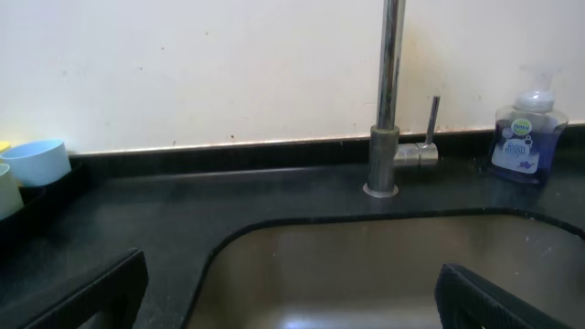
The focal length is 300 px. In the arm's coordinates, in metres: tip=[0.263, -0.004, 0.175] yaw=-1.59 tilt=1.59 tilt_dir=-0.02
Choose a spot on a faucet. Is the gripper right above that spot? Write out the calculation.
Faucet: pixel (392, 101)
Where the gripper would land: below the picture
Offset right in the picture ≈ 0.117 m
Offset up in the picture ≈ 0.297 m
Picture right, in the arm's axes = (cos(yaw), sin(yaw)) = (cos(-1.59), sin(-1.59)) = (-0.019, -1.000)
Picture up, in the arm's axes = (-sin(yaw), cos(yaw)) = (1.000, -0.019)
Move = offset right · picture right + offset up · picture up = 0.117 · (-0.019, -1.000) + 0.297 · (1.000, -0.019) = (0.295, -0.123) m
New position = tip + move = (0.263, -0.004) + (0.295, -0.123) = (0.558, -0.127) m
Length of the move = √(0.295² + (-0.123)²) = 0.320 m
Lined up (within 0.02 m)? 0.320 ≥ 0.02, so no
